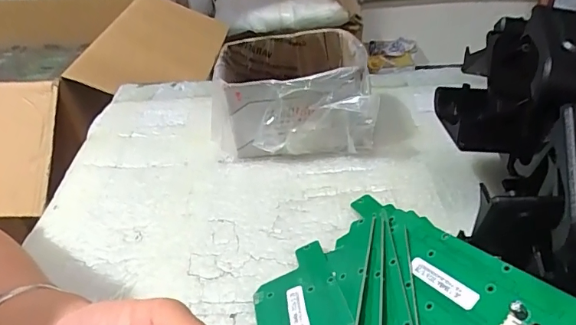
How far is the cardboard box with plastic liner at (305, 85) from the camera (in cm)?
42.5
